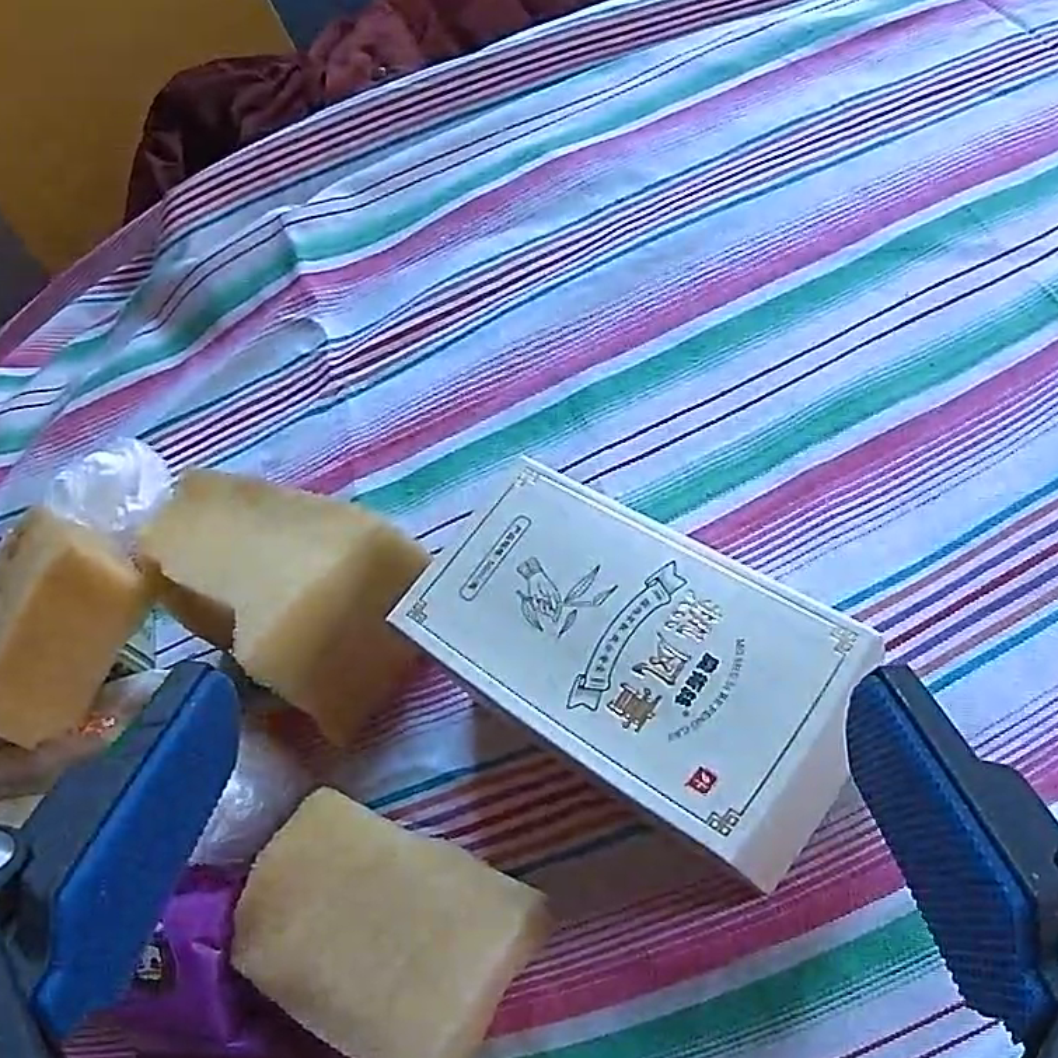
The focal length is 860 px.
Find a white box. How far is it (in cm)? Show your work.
Position in the image: (657, 662)
Edge pixels: (576, 763), (718, 554)
Apparent size = √((718 - 576)² + (763 - 554)²) = 253 px
Real size ≈ 5.1 cm
Distance from the camera = focal length · real size / apparent size = 860 · 5.1 / 253 = 17.3 cm
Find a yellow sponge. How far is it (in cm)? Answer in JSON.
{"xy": [386, 940], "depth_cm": 15.7}
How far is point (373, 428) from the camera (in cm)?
29.9
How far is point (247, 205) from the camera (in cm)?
39.4
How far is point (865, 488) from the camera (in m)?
0.22
